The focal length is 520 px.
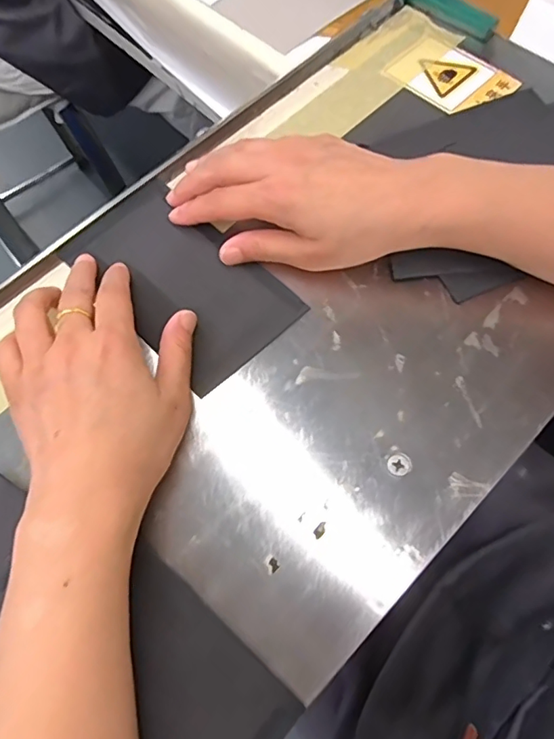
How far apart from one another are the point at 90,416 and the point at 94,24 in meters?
0.953

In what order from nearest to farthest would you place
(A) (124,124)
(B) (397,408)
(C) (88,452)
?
(C) (88,452), (B) (397,408), (A) (124,124)

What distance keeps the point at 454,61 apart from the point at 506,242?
0.196 meters

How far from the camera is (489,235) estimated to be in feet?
0.935

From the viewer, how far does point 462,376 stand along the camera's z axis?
0.293m

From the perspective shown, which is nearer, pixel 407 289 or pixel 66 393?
pixel 66 393

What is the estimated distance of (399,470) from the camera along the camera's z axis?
27.6 centimetres

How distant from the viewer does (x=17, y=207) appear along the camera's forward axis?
152.0cm

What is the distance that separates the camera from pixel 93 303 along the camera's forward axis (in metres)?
0.285

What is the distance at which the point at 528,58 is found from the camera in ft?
1.298

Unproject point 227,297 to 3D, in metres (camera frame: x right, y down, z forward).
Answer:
(-0.031, -0.044, 0.318)

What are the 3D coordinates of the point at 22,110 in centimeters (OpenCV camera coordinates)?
(-50.0, -50.8, 101.7)

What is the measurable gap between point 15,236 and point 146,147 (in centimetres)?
46.9

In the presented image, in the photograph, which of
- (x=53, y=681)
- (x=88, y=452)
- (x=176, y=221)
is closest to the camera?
(x=53, y=681)

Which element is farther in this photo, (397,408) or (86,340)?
(397,408)

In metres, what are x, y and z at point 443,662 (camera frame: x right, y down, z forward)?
(0.138, 0.242, 0.429)

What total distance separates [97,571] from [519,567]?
384mm

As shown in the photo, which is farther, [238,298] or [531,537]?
[531,537]

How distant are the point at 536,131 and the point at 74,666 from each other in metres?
0.413

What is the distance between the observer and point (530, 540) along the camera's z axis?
17.70 inches

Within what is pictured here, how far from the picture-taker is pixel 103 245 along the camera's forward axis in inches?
13.34

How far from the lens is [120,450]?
24.2 centimetres

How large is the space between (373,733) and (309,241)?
37.9cm
